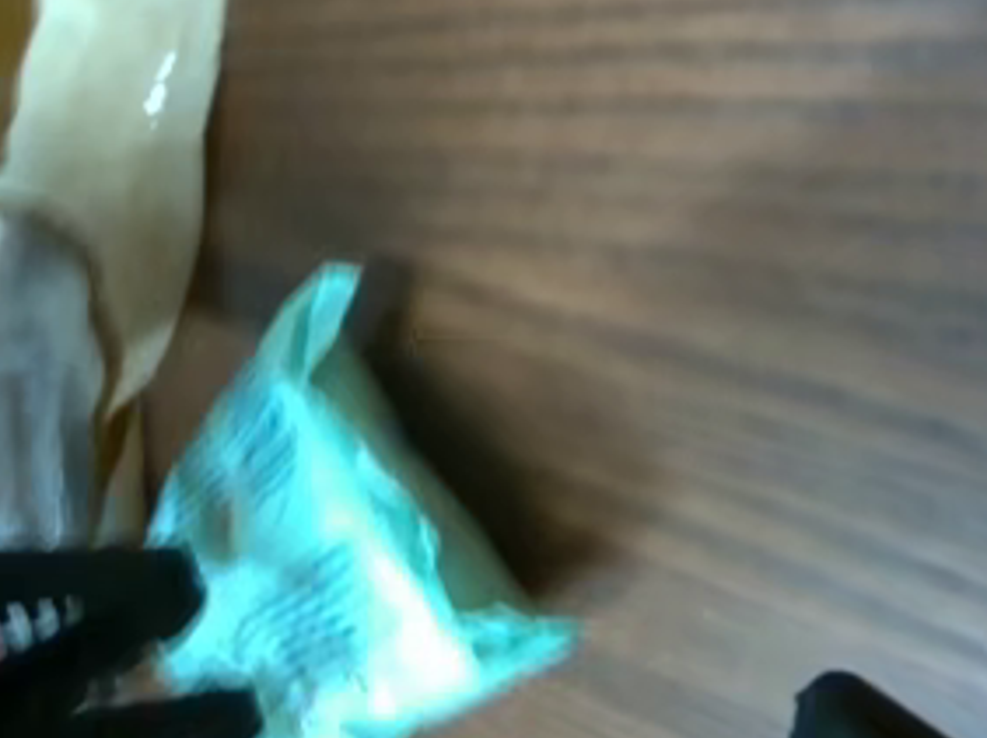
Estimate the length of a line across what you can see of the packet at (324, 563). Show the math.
Physical size: about 6.9 cm
Edges: (216, 408), (437, 723)
Size in pixels = sqrt((437 - 216)^2 + (723 - 408)^2) = 385 px
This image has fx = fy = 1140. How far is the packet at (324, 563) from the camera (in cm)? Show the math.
Distance = focal length * physical size / size in pixels = 1140 * 6.9 / 385 = 20.4 cm
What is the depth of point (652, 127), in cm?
16.8
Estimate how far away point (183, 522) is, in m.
0.226
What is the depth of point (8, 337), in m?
0.261
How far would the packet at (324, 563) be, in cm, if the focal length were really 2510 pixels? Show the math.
Distance = focal length * physical size / size in pixels = 2510 * 6.9 / 385 = 45.0 cm
